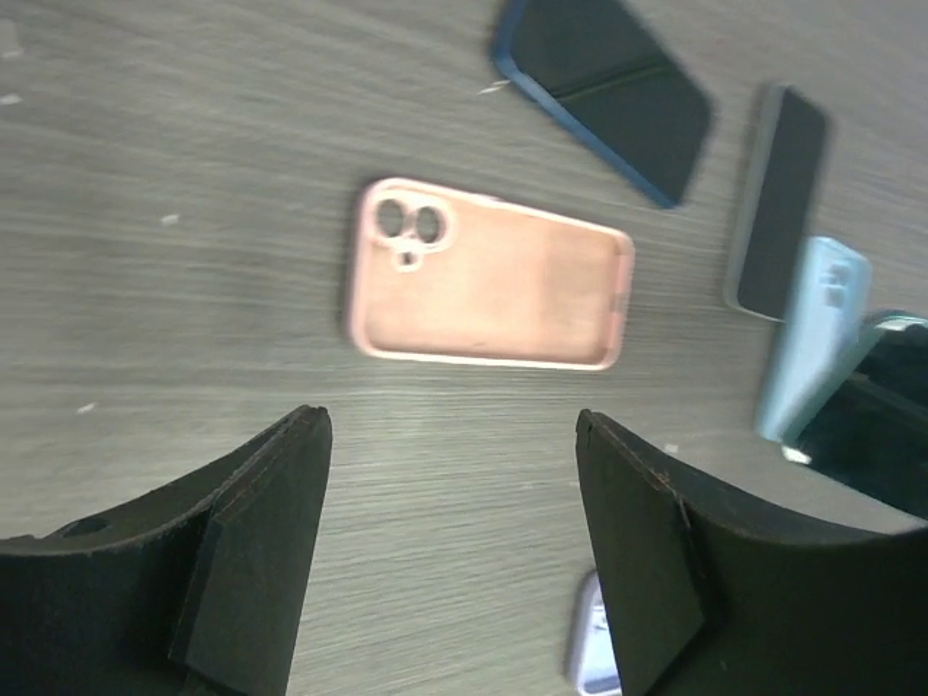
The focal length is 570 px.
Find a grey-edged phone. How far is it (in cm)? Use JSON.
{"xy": [793, 129], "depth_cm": 37.1}
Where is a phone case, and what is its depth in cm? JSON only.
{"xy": [833, 279], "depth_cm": 42.6}
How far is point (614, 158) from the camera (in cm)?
29.8
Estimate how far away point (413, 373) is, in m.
0.261
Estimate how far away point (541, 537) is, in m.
0.314
